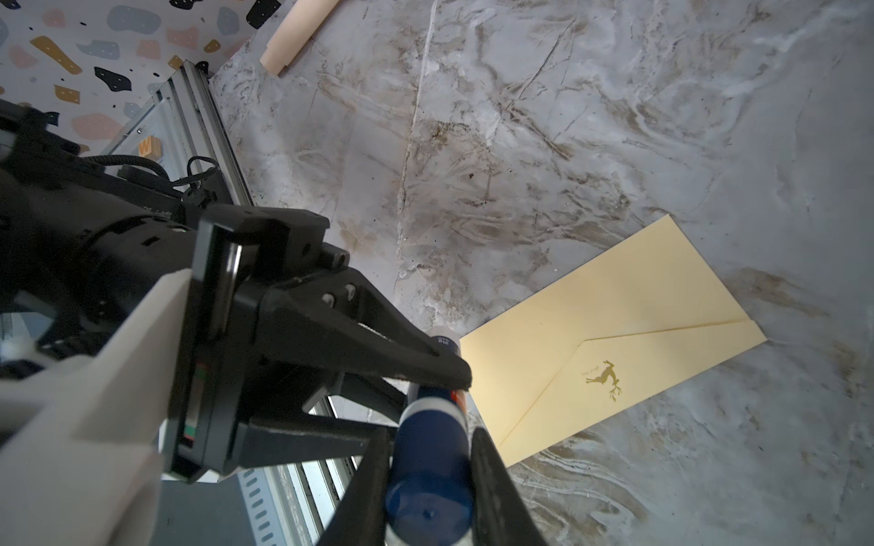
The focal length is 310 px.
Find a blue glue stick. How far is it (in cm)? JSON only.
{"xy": [431, 411], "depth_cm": 10.0}
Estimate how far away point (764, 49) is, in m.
0.254
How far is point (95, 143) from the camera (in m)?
0.538
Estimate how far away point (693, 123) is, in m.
0.263
